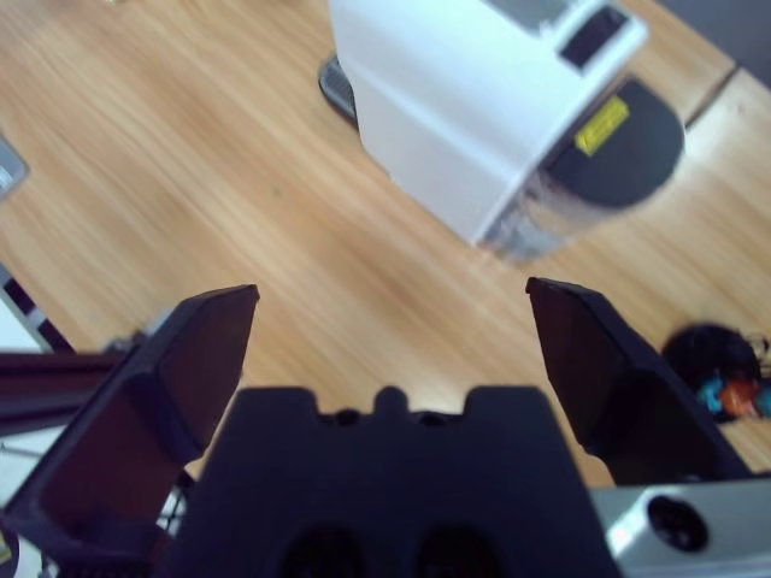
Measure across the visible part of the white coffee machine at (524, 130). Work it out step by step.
Real size ≈ 27.4 cm
Edge pixels: (359, 130), (682, 130)
Size in the image = 682 - 359 = 323 px
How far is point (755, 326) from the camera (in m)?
0.386
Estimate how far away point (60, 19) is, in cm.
44.3
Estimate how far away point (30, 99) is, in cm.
42.6
